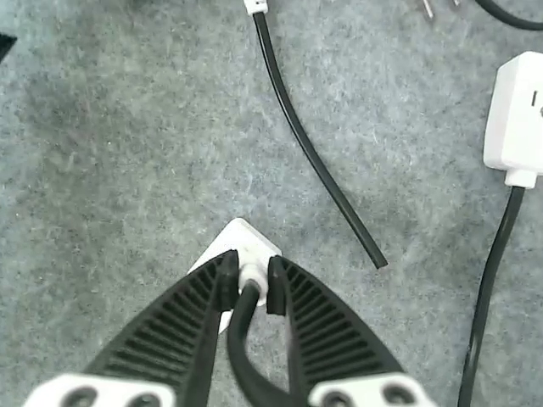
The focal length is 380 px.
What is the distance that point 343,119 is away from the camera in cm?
18.4

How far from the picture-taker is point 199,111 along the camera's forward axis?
0.183m

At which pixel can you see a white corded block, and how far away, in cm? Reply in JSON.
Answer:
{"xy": [242, 242], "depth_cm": 17.4}

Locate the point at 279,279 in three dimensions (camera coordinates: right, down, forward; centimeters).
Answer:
(0.0, 2.3, 11.7)

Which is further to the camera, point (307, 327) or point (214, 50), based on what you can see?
point (214, 50)

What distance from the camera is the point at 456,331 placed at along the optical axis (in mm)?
189

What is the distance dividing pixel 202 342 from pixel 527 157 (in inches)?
6.16

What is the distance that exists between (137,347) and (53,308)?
5.14 inches

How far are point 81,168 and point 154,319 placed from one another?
12.1 cm

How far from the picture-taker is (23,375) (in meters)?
0.190

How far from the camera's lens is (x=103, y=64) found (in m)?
0.182

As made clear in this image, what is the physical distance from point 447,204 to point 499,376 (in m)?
0.090

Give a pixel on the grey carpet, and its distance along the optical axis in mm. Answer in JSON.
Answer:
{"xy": [103, 127], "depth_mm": 184}

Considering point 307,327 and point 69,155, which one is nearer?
point 307,327

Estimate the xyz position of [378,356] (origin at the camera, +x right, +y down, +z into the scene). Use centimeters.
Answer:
(2.2, 3.4, 8.6)

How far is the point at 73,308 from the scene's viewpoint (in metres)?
0.188

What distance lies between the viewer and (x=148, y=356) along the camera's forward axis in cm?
8.3

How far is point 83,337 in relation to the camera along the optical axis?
18.9 centimetres

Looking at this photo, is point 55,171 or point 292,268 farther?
point 55,171
